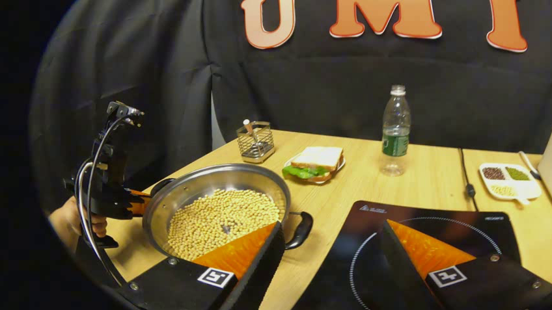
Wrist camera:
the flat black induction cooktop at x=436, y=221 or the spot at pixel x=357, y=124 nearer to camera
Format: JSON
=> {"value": "flat black induction cooktop at x=436, y=221"}
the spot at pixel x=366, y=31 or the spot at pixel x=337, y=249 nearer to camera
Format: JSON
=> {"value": "spot at pixel x=337, y=249"}
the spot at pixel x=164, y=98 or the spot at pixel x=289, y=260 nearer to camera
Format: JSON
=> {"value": "spot at pixel x=289, y=260"}
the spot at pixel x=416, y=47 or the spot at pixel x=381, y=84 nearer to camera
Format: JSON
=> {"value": "spot at pixel x=416, y=47"}
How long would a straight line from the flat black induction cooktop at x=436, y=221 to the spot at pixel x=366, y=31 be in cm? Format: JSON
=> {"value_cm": 63.4}
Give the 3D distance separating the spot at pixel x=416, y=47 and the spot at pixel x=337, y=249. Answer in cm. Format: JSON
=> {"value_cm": 64.8}
